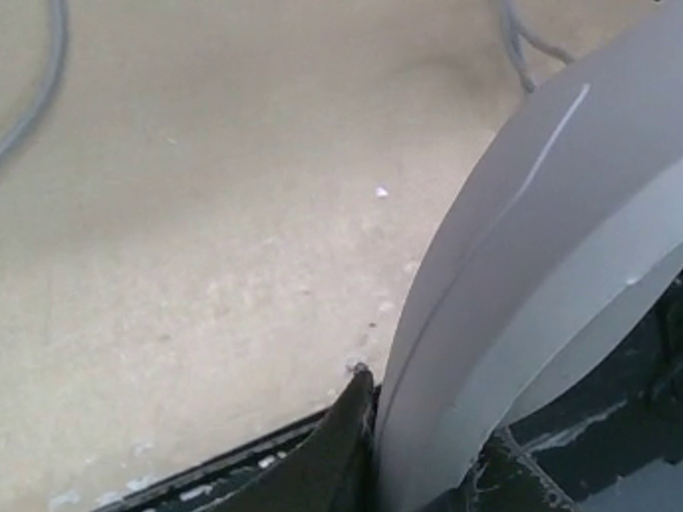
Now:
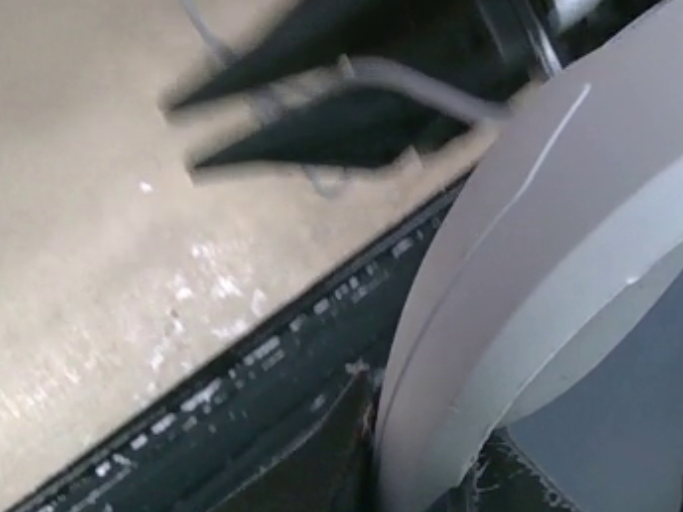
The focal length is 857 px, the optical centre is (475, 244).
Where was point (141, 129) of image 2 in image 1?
[394, 133]
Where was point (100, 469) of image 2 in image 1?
[263, 460]
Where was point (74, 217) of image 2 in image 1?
[310, 204]
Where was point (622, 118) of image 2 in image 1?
moved
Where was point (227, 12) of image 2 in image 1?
[500, 39]
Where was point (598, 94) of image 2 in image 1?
moved
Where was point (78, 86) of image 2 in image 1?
[349, 78]
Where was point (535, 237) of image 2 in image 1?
moved
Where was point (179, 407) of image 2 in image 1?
hidden
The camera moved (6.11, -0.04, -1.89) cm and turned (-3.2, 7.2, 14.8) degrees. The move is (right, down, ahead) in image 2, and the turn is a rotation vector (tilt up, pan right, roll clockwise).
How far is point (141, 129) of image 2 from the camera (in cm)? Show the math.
Match in image 1: (394, 133)
Lens distortion: small
Without the rotation = (394, 133) rotated by (3.2, -7.2, -14.8) degrees = (250, 121)
Shift in x = 250 - 141 = 109 px
Pixels from centre = 250 - 475 = -225 px
Depth = (focal length * move right - pixels from centre * move ahead) / shift = (857 * 6.11 - (-225) * (-1.89)) / 109 = (5236.27 - 425.25) / 109 = 4811.02 / 109 = 44.1 cm
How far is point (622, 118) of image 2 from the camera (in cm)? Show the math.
Match in image 1: it moved, so can't triangulate
Depth ≈ 9.0 cm
